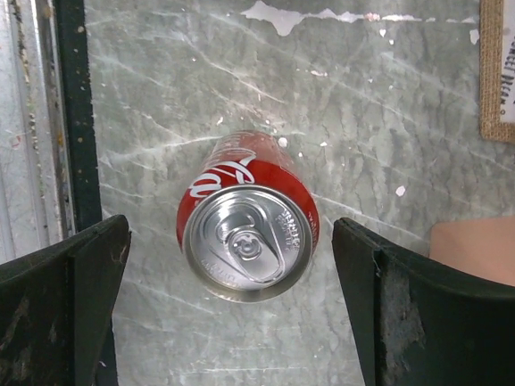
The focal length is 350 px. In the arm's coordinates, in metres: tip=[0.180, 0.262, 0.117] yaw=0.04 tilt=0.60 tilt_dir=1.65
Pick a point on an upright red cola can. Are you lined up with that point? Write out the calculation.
Upright red cola can: at (248, 234)
Spot straight below the gripper: (236, 219)
Error right in the picture ≈ 0.005 m
Error up in the picture ≈ 0.001 m
Picture right, in the arm's axes = (cos(yaw), sin(yaw)) = (cos(0.04), sin(0.04)) = (0.999, 0.040)
Picture up, in the arm's axes = (-sin(yaw), cos(yaw)) = (-0.040, 0.999)
Move = error right * picture right + error up * picture up = 0.005 * (0.999, 0.040) + 0.001 * (-0.040, 0.999) = (0.005, 0.001) m
New position = tip + move = (0.180, 0.262) + (0.005, 0.001) = (0.185, 0.263) m
Distance to move = sqrt(0.005^2 + 0.001^2) = 0.005 m
Lined up (within 0.02 m)? 0.005 < 0.02, so yes
